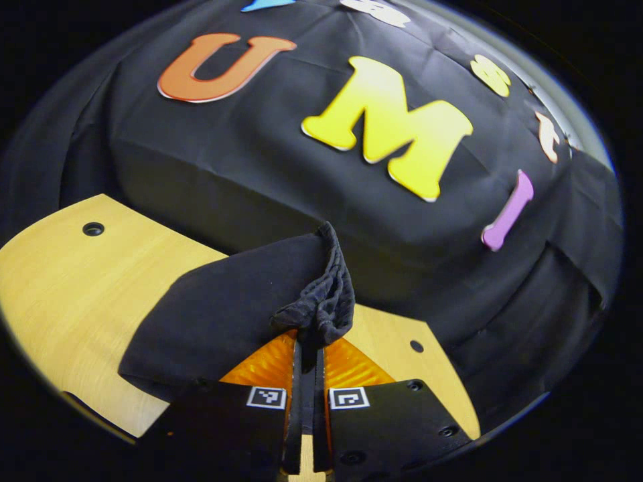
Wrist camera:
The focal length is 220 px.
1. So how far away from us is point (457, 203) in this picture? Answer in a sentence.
Looking through the camera, point (457, 203) is about 50.3 centimetres away.
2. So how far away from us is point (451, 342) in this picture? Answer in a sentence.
Looking through the camera, point (451, 342) is about 81.3 centimetres away.
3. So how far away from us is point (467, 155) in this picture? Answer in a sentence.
Looking through the camera, point (467, 155) is about 45.5 centimetres away.
